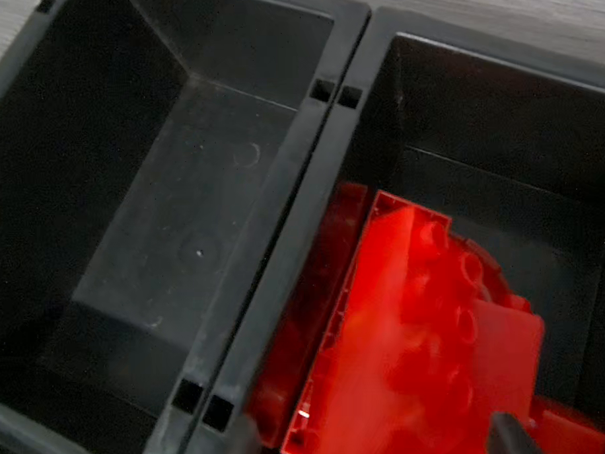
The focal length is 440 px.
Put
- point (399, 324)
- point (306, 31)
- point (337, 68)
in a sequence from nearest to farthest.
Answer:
1. point (399, 324)
2. point (337, 68)
3. point (306, 31)

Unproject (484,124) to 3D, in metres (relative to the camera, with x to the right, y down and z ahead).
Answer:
(0.069, -0.036, 0.157)

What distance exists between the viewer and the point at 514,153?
0.165 m

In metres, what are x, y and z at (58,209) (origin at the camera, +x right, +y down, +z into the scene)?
(-0.100, -0.009, 0.209)

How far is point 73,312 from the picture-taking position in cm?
22.9

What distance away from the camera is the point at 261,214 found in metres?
0.133

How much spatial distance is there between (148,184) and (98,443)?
10.9cm

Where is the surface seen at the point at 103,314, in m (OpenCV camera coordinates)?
(-0.087, 0.036, 0.225)

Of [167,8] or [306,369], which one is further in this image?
[167,8]

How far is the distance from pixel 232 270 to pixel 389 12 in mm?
91

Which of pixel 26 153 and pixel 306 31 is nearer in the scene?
pixel 306 31

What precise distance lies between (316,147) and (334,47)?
0.107 ft

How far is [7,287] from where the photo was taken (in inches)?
7.96

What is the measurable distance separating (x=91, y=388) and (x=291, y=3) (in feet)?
0.568

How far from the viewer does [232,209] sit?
22.3 centimetres

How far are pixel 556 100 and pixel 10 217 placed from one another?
0.666 ft

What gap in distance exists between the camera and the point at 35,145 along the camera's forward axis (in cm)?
19.0

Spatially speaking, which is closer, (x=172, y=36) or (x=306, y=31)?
(x=306, y=31)

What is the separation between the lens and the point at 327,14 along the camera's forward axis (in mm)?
145

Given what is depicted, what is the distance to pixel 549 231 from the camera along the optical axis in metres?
0.179

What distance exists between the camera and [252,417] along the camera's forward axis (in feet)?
0.420

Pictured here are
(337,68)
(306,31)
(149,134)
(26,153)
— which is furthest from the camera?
(149,134)

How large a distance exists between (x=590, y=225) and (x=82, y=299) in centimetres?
23.2
